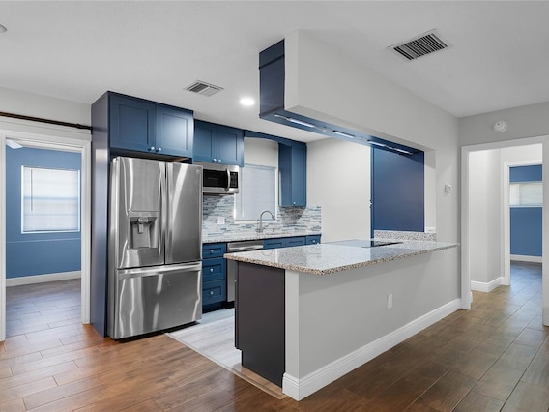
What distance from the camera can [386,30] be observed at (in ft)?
7.57

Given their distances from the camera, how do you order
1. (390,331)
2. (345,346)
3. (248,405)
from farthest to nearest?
(390,331) → (345,346) → (248,405)

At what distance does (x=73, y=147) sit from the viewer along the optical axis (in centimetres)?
385

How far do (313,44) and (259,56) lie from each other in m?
0.47

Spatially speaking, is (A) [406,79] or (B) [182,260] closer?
(A) [406,79]

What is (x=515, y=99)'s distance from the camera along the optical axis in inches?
148

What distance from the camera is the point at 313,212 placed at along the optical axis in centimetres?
601

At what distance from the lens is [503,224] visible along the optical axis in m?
5.70

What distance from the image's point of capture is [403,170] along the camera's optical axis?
4.28 metres

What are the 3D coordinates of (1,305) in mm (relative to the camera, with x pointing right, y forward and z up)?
(-2677, 3371, -971)

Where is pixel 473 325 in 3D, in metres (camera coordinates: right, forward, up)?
(2.20, 3.75, -1.32)

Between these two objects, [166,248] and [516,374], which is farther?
[166,248]

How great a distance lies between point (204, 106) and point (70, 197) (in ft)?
13.7

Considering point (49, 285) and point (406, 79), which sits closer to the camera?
point (406, 79)

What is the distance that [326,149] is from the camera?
578cm

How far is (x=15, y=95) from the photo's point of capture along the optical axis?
11.3 ft

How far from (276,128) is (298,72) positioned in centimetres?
273

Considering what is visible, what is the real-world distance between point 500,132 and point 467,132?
38cm

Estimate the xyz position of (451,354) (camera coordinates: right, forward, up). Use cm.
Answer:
(156, 299, -130)

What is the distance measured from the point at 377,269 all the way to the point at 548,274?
2.32 meters

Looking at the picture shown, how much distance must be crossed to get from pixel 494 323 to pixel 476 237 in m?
1.95

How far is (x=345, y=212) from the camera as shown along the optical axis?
551cm

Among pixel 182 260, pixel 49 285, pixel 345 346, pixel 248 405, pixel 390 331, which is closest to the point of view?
pixel 248 405
